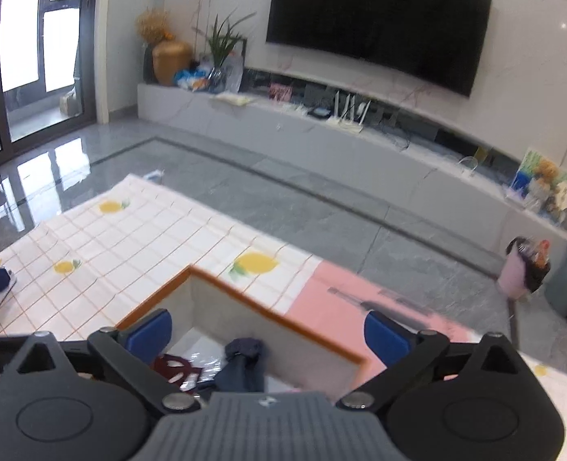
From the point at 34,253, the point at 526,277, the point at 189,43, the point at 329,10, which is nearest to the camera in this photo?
the point at 34,253

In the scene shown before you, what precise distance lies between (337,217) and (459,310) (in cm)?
67.6

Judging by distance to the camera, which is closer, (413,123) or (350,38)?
(350,38)

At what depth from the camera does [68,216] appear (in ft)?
1.663

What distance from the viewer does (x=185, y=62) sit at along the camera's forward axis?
1.855m

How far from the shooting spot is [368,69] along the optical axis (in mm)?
1469

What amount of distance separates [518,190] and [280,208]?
1.331 metres

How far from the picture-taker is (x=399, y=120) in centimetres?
154.7

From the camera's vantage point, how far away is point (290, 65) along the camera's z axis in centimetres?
167.1

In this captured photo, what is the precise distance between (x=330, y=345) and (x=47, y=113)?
295.3 centimetres

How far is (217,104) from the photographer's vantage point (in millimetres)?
1755

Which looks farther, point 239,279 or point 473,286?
point 473,286

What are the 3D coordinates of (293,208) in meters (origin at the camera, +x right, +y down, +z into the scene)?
(0.044, -0.101, 1.387)

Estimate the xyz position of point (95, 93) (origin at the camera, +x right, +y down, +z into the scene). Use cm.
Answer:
(-146.0, -109.8, 189.1)

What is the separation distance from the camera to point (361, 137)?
145.9 centimetres

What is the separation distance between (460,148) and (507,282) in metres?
0.777

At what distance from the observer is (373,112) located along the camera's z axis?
1.563 m

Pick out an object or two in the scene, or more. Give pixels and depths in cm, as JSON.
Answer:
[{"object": "box", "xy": [233, 292], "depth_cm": 29.4}, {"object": "dark blue cloth", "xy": [244, 363], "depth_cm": 29.1}]
